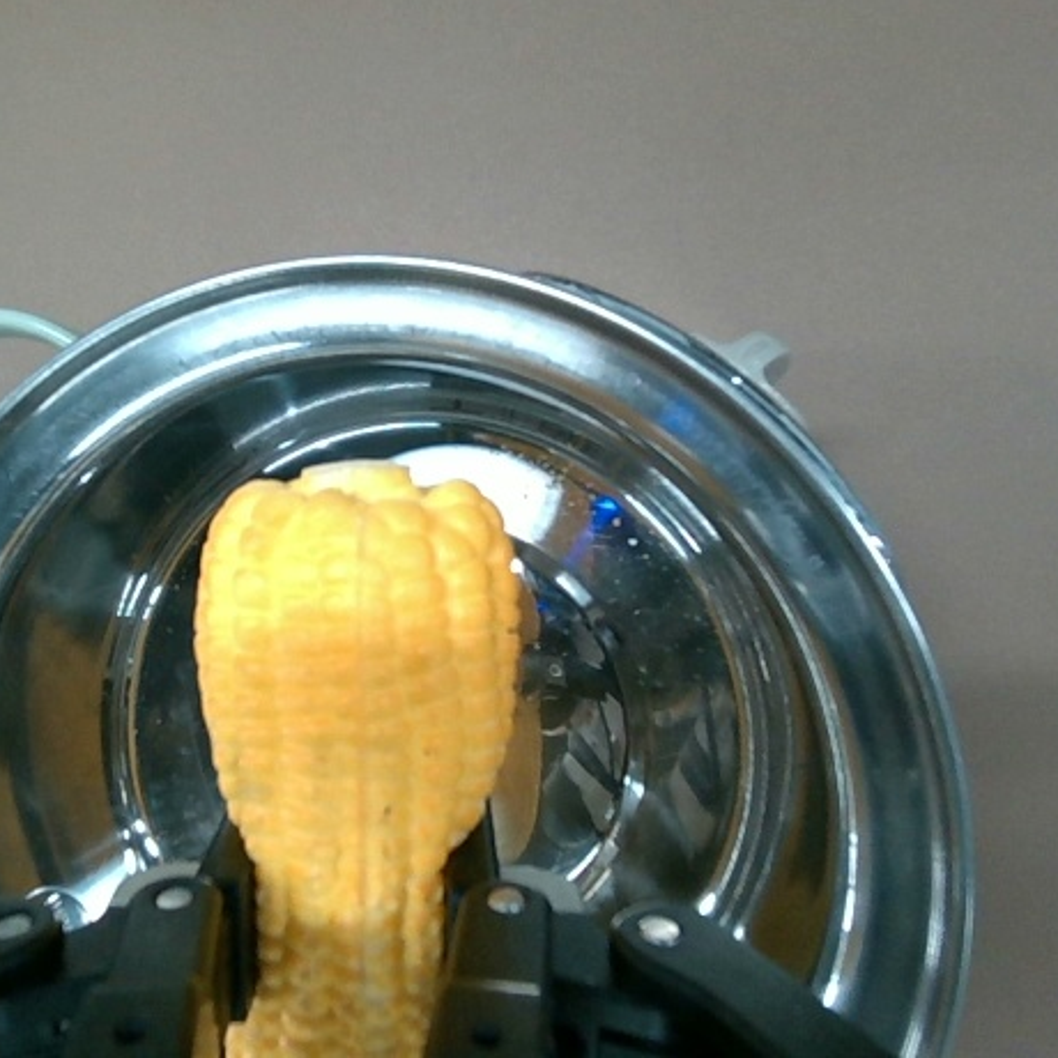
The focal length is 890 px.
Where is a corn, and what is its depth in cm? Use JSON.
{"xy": [357, 596], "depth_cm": 11.9}
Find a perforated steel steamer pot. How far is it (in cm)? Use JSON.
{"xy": [739, 753], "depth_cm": 22.2}
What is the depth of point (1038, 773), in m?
0.278
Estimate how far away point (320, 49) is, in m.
0.328
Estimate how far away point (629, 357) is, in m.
0.173
